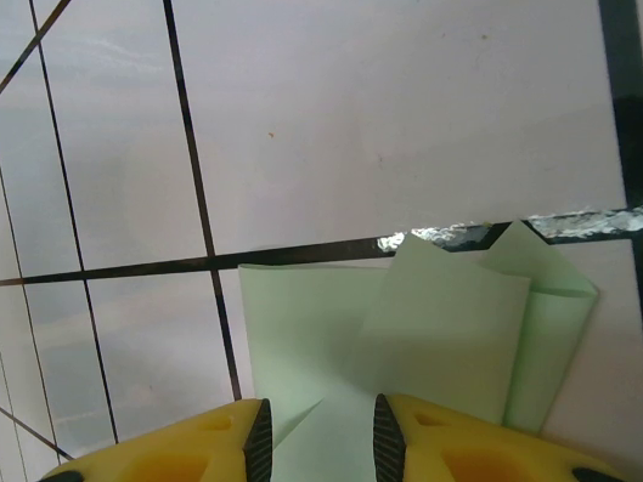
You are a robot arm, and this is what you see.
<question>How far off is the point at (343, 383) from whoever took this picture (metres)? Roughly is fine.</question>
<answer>I'd estimate 0.10 m.</answer>
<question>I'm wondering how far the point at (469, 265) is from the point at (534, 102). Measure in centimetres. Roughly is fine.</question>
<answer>Roughly 3 cm.</answer>
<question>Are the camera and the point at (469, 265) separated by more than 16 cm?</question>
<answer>No.</answer>
